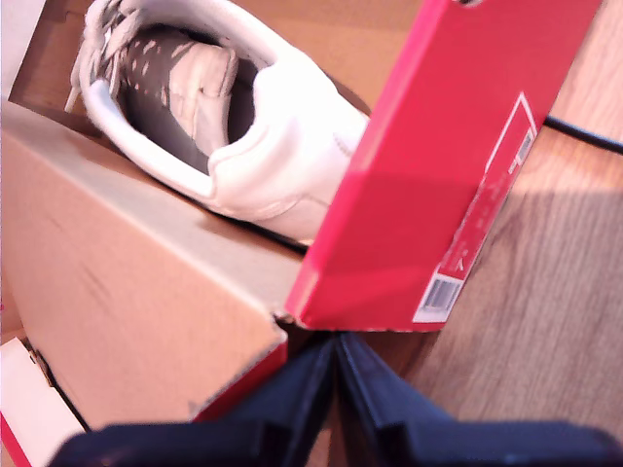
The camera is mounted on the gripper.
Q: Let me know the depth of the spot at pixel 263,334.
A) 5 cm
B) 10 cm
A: B)
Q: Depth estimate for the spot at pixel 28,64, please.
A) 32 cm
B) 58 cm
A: A)
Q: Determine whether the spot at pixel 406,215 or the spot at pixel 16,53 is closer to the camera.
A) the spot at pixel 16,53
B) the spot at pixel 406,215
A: B)
